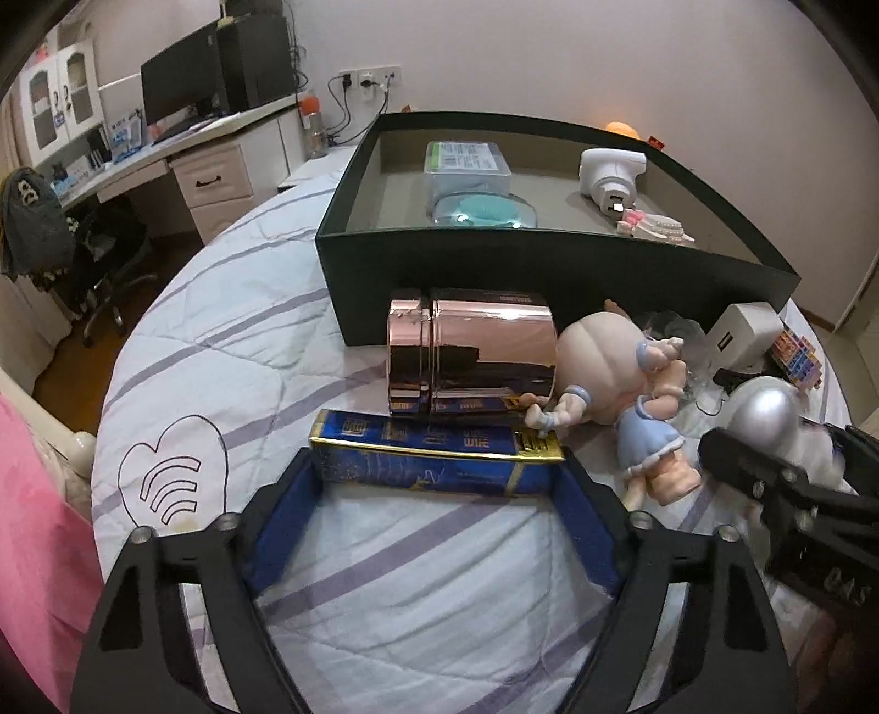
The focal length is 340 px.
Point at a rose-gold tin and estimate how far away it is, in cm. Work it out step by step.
Location: (462, 350)
Opposite edges: (388, 352), (555, 352)
Size in pixels = 555 - 388 = 167 px
True size ~ 5.0 cm
Distance from the camera = focal length * true size / size in pixels = 340 * 5.0 / 167 = 10.2 cm
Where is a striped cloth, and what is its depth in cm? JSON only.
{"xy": [438, 603], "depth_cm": 8.1}
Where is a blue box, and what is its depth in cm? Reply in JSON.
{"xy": [355, 447], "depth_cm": 9.6}
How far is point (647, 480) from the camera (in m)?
0.087
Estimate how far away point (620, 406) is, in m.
0.099
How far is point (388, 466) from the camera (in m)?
0.099
